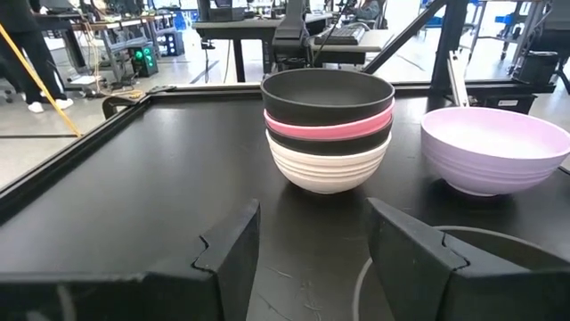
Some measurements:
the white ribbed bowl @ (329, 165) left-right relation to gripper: right
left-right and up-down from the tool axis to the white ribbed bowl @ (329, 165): right: 0.032 metres and down: 0.047 metres
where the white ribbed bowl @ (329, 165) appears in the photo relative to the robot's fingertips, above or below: above
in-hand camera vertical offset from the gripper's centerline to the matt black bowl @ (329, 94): up: 0.008 metres
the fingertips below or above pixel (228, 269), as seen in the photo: above
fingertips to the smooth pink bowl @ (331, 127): 0.178 metres
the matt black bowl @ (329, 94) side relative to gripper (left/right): right
